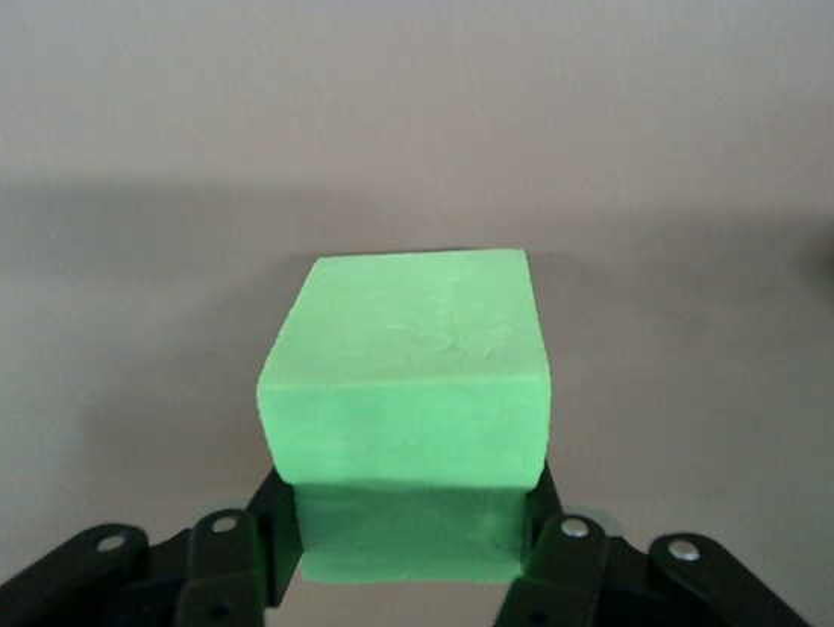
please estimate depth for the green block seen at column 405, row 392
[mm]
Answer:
roughly 112 mm
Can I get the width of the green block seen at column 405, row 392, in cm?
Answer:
roughly 5.7 cm
